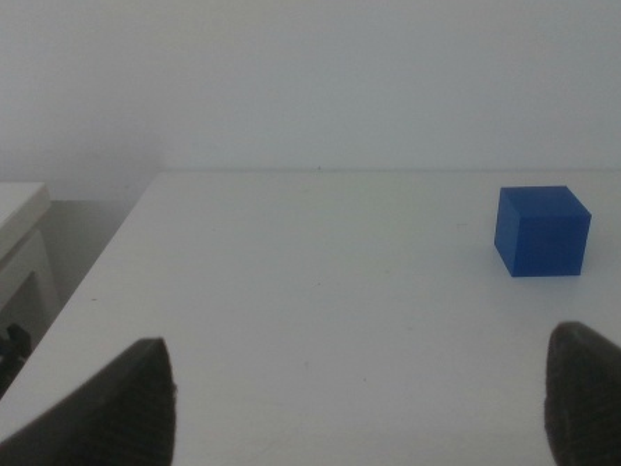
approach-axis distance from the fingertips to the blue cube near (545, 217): 311 mm.
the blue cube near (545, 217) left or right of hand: Right.
